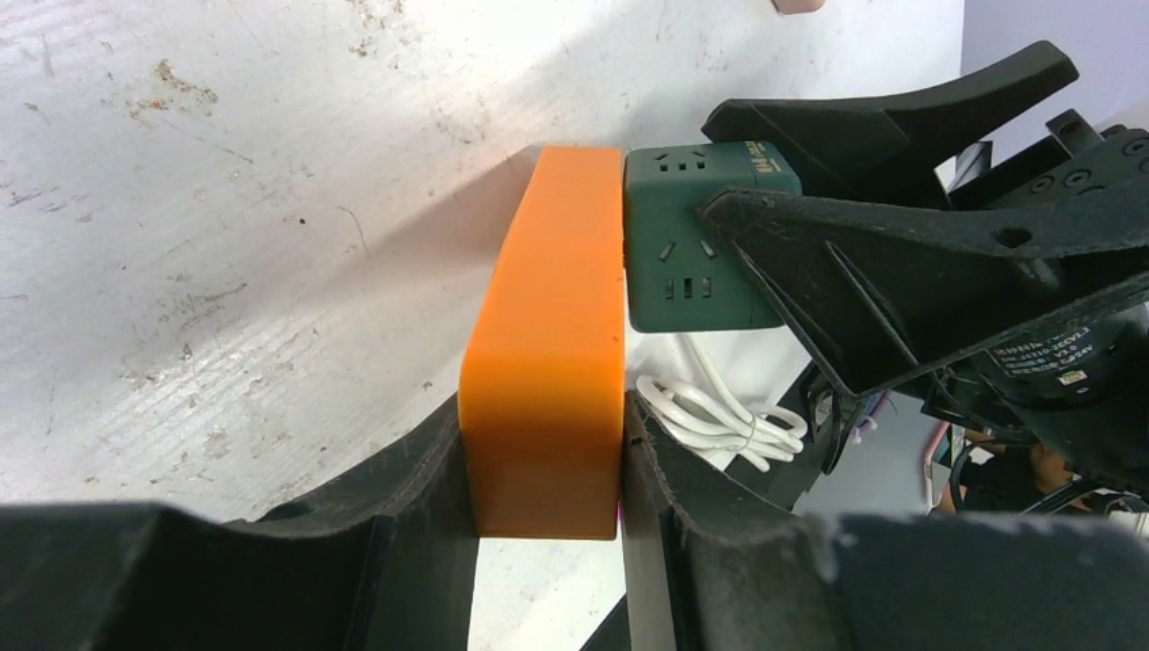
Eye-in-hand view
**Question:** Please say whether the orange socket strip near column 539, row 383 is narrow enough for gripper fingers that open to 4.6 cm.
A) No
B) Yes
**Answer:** B) Yes

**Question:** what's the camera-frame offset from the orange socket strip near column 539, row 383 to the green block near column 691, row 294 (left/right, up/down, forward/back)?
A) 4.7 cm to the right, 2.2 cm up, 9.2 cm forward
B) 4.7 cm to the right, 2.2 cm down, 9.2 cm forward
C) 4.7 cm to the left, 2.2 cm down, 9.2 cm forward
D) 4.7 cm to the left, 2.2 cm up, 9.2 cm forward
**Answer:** A) 4.7 cm to the right, 2.2 cm up, 9.2 cm forward

